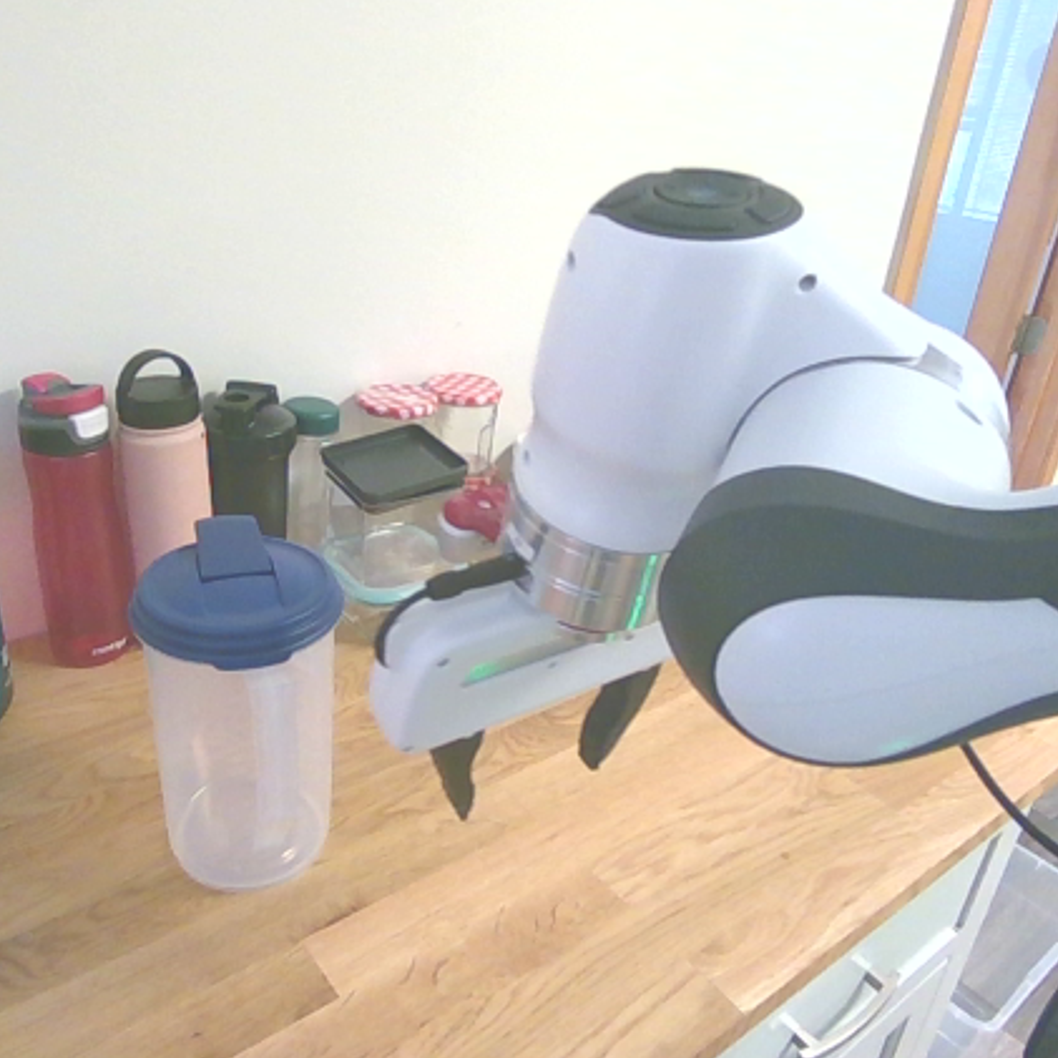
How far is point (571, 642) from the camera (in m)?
0.462
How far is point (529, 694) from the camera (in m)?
0.470
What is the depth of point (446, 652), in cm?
41.6
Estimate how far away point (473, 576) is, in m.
0.417
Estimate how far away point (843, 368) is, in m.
0.341
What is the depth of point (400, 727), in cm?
44.0
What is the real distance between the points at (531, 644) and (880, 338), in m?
0.197
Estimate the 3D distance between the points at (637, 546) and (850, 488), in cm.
11.8
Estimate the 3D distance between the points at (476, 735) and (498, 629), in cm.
8.7
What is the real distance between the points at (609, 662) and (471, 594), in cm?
10.0
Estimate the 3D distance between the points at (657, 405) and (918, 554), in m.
0.111
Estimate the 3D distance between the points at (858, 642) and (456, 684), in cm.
20.4
